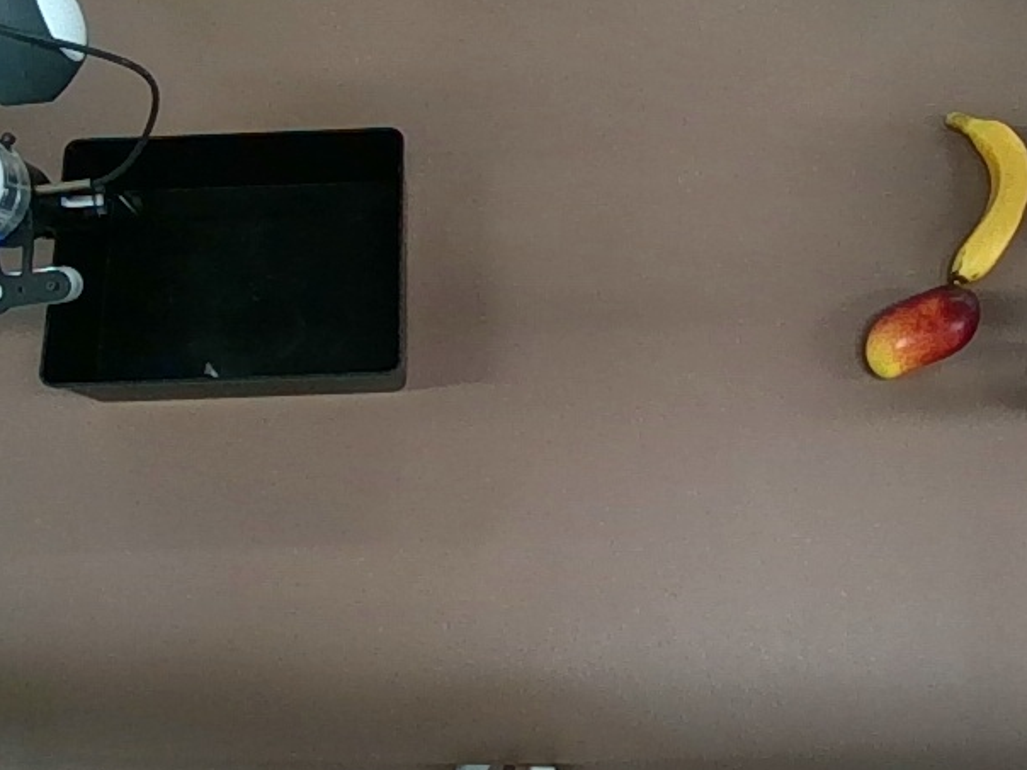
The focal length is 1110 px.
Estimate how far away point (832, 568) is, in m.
1.026
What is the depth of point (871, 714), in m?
0.986
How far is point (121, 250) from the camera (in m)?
1.125
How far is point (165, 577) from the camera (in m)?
1.021
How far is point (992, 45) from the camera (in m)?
1.202
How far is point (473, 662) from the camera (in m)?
0.998
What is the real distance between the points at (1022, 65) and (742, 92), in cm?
30.4
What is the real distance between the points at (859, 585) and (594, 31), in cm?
63.0
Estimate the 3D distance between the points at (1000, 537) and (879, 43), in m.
0.532
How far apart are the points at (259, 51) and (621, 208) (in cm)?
42.7
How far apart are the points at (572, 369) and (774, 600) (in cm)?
28.5
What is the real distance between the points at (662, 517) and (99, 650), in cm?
52.6
